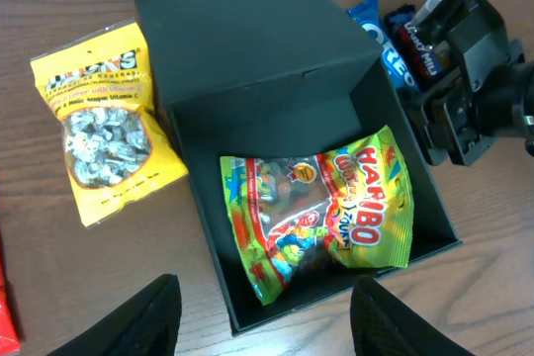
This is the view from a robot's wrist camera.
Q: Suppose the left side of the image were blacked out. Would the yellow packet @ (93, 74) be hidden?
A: Yes
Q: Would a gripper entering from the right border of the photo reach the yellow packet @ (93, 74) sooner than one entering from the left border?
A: No
